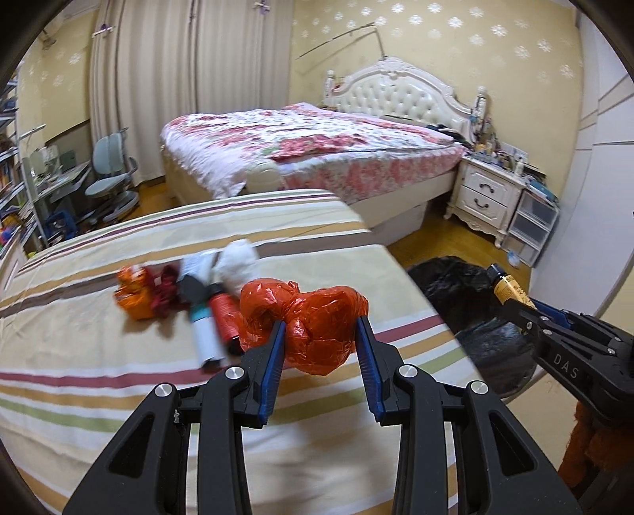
In this image, the depth of pixel (x=152, y=317) is roughly 18.9 cm.
From the viewpoint of this photo, pixel (x=161, y=197) is 189.5 cm away.
Measured point to point, pixel (x=161, y=197) and pixel (x=429, y=368) are 247.2 cm apart.
Measured in 3D, the distance from pixel (x=152, y=317) to pixel (x=434, y=395) is 23.5 cm.
Pixel (x=304, y=193) lies at a distance from pixel (x=412, y=258) of about 107.1 cm.
The depth of pixel (x=304, y=193) is 42.1 cm.
